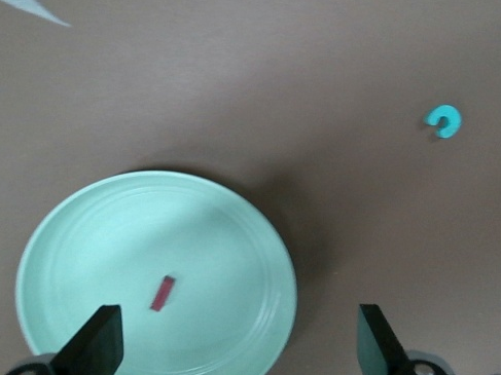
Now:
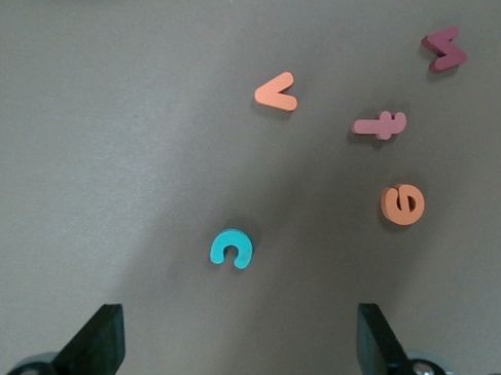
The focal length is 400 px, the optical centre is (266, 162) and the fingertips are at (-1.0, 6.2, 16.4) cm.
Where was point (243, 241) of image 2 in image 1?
[456, 120]
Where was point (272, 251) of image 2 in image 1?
[470, 137]
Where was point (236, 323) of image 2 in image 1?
[412, 173]
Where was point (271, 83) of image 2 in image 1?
out of view
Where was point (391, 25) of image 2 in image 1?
out of view
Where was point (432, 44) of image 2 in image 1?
out of view
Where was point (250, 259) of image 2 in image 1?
[452, 134]
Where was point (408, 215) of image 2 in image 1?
out of view
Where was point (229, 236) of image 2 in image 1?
[448, 110]
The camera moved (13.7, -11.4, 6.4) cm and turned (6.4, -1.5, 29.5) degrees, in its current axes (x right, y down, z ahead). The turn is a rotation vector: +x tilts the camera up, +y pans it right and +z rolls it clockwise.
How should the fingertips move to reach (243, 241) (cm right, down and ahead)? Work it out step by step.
Same point in image 1: (456, 120)
Lens distortion: small
Without the rotation = (456, 120) rotated by (-6.4, 1.5, -29.5) degrees = (431, 73)
Parallax in x = 431 − 243 = 188 px
Pixels from centre = 431 − 266 = 165 px
Depth = (focal length × move right − pixels from centre × move ahead) / parallax = (400 × 13.7 − 165 × 6.4) / 188 = (5480 − 1056) / 188 = 4424 / 188 = 23.5 cm
Right of the camera = (x − centre x) × depth / focal length = (243 − 266) × 23.5 / 400 = -1.4 cm
Down from the camera = (y − centre y) × depth / focal length = (241 − 162) × 23.5 / 400 = 4.6 cm
From the fingertips = (right, down, depth) − fingertips = (-1.4, 4.6, 23.5) − (-1.0, 6.2, 16.4) = (-0.4, -1.6, 7.1) cm
Would closing now pinch that exact spot? no
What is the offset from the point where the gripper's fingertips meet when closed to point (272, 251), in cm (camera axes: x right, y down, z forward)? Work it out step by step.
Same point in image 1: (470, 137)
Lens distortion: small
Without the rotation = (470, 137) rotated by (-6.4, 1.5, -29.5) degrees = (452, 80)
Parallax in x = 452 − 272 = 180 px
Pixels from centre = 452 − 266 = 186 px
Depth = (focal length × move right − pixels from centre × move ahead) / parallax = (400 × 13.7 − 186 × 6.4) / 180 = (5480 − 1190.4) / 180 = 4289.6 / 180 = 23.8 cm
Right of the camera = (x − centre x) × depth / focal length = (272 − 266) × 23.8 / 400 = 0.4 cm
Down from the camera = (y − centre y) × depth / focal length = (251 − 162) × 23.8 / 400 = 5.3 cm
From the fingertips = (right, down, depth) − fingertips = (0.4, 5.3, 23.8) − (-1.0, 6.2, 16.4) = (1.4, -0.9, 7.4) cm
Would closing now pinch that exact spot? no
